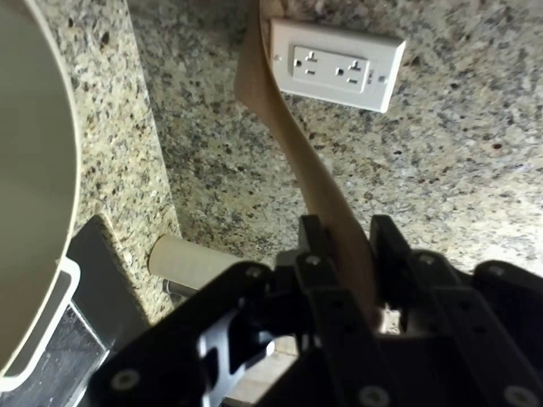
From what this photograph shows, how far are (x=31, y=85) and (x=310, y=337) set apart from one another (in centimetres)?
19.4

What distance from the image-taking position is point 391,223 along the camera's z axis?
6.22 inches

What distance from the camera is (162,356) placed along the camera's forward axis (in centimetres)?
8.8

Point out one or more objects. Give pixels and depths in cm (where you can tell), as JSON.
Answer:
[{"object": "stick", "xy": [306, 158]}, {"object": "pot", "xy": [5, 147], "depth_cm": 23.5}]

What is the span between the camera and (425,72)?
0.34m

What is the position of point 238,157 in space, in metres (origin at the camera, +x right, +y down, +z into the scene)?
(-0.039, -0.055, 0.500)

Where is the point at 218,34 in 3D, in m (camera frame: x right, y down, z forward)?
(-0.049, -0.158, 0.387)

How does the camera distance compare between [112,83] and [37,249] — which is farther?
[112,83]

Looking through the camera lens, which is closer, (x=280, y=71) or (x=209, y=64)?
(x=280, y=71)

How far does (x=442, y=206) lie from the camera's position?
445 mm

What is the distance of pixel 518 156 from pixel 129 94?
1.273 ft

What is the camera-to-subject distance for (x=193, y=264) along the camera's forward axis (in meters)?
0.59

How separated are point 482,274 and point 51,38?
20.0 centimetres

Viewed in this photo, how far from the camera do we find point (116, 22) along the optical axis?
1.290ft

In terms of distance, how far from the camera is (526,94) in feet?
1.08

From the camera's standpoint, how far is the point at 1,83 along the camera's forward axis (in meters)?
0.21

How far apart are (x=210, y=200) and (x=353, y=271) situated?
1.487 ft

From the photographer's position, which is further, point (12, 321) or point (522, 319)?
point (12, 321)
